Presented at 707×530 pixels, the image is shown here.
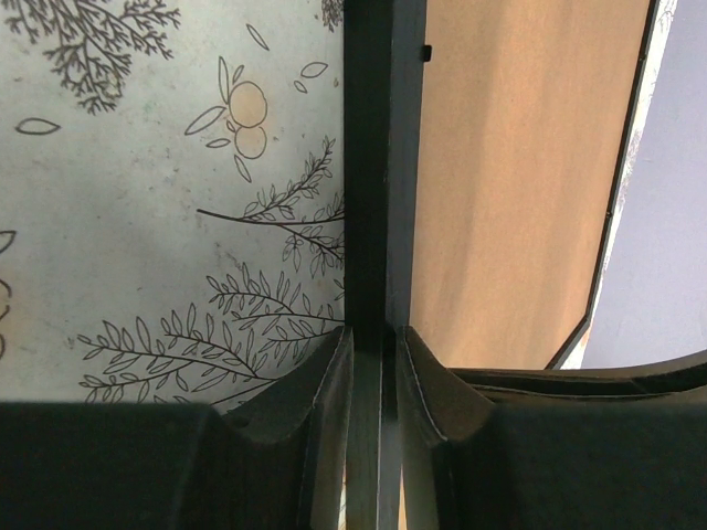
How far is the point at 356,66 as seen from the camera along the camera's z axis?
0.122 m

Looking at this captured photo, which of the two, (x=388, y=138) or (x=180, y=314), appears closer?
(x=180, y=314)

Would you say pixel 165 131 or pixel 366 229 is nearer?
pixel 165 131

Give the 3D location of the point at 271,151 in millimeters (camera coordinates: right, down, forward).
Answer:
(-19, -26, 111)

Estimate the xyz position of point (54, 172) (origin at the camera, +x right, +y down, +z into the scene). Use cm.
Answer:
(-4.8, -1.5, 7.8)

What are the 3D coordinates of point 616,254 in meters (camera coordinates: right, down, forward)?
(0.330, -0.013, 0.575)

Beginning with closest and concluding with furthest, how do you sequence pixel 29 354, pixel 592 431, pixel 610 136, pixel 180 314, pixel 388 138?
pixel 592 431
pixel 29 354
pixel 180 314
pixel 388 138
pixel 610 136

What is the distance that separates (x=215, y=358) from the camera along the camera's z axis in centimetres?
11.4

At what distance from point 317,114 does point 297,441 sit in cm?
8.3

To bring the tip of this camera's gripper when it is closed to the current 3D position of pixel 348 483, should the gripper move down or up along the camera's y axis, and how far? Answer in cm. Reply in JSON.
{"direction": "down", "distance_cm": 5.5}

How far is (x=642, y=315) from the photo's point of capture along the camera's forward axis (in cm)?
56.6

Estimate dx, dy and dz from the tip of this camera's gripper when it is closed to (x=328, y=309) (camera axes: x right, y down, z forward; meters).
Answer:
(-0.013, -0.007, -0.006)

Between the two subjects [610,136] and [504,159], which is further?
[610,136]

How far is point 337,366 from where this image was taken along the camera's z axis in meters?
0.112

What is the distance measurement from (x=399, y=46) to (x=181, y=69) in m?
0.056

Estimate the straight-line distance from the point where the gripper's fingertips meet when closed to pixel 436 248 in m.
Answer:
0.040

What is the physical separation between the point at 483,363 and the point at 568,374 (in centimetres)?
8.3

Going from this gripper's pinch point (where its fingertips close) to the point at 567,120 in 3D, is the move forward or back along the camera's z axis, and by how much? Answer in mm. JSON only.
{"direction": "forward", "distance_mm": 103}

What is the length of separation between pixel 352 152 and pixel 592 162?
0.252 m

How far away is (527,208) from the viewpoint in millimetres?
235

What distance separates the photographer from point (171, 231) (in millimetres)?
97

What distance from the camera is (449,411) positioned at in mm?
77

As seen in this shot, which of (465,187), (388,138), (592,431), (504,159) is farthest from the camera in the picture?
(504,159)

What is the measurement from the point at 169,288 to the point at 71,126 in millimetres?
35

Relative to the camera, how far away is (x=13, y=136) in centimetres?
7.3

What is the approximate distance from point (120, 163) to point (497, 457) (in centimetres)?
7.9

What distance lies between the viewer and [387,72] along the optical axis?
120mm
